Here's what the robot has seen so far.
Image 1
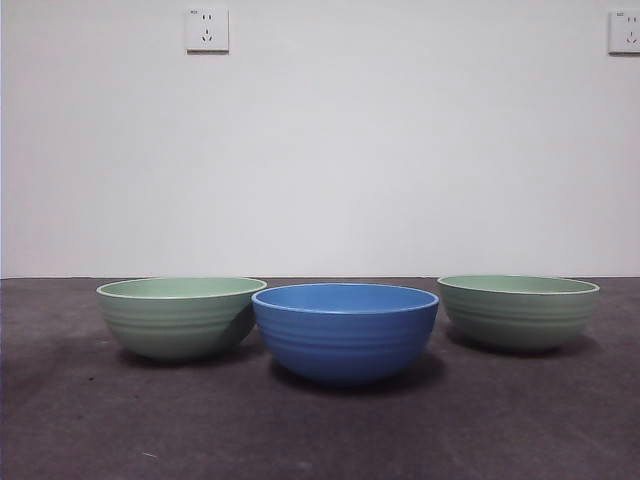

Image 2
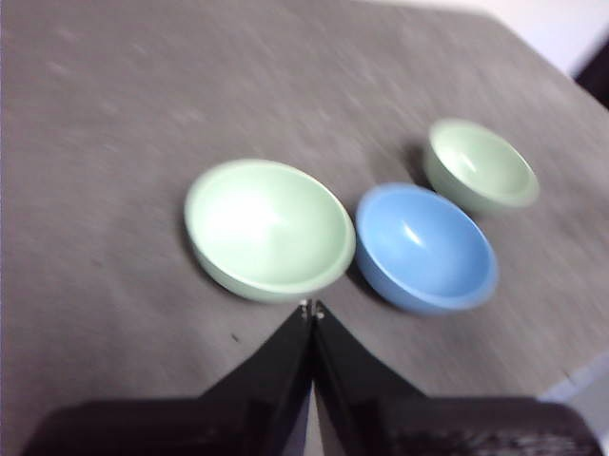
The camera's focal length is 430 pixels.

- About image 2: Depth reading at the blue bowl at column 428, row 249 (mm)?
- Approximately 450 mm.
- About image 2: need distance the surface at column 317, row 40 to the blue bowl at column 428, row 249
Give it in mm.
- Approximately 417 mm.
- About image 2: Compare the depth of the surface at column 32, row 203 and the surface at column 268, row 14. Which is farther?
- The surface at column 268, row 14.
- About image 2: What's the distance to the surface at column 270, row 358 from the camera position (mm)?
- Approximately 94 mm.
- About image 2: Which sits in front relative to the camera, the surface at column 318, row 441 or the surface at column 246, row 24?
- The surface at column 318, row 441.
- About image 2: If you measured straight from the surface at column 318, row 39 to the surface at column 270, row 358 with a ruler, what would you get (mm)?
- Approximately 685 mm.
